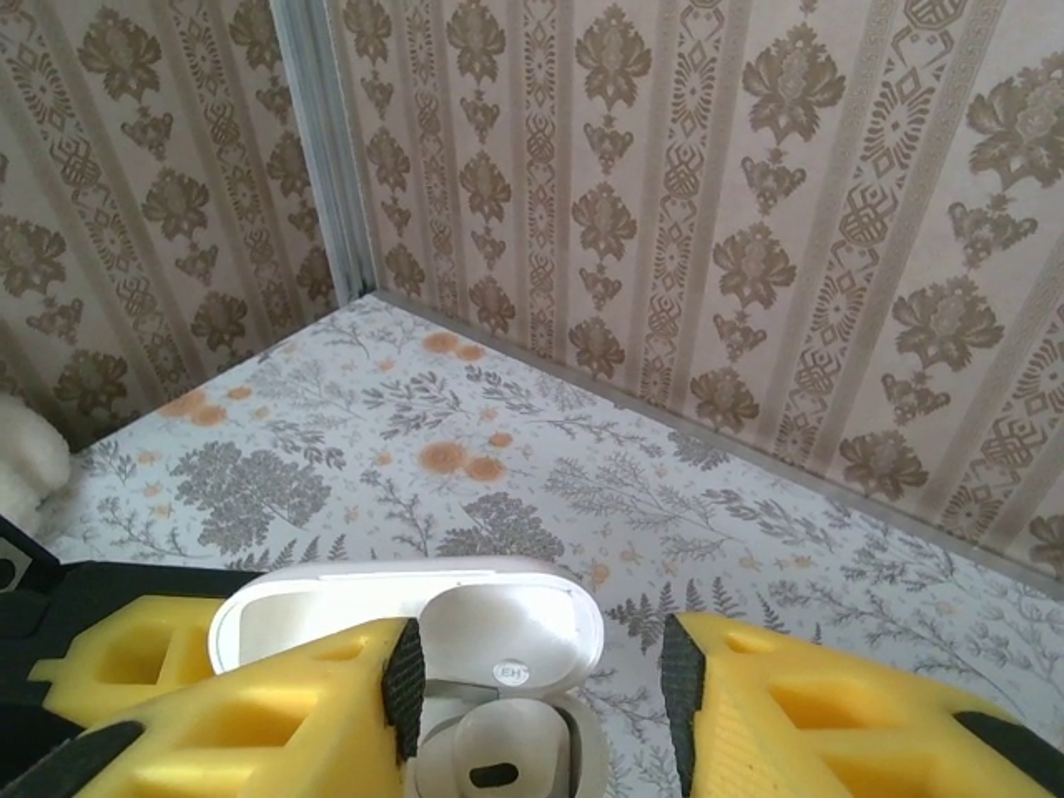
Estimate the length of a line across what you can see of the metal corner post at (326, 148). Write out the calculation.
True size ≈ 5.6 cm
Opposite edges: (304, 153), (353, 143)
Size in pixels = √((353 - 304)² + (153 - 143)²) = 50 px
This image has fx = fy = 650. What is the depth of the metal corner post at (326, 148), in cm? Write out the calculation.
Distance from the camera = focal length × true size / size in pixels = 650 × 5.6 / 50 = 72.8 cm
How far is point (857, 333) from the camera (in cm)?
49.1
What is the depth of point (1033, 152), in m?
0.371
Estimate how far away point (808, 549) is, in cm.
49.4
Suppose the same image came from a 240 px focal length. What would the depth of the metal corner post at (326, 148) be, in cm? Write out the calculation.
Distance from the camera = focal length × true size / size in pixels = 240 × 5.6 / 50 = 26.9 cm
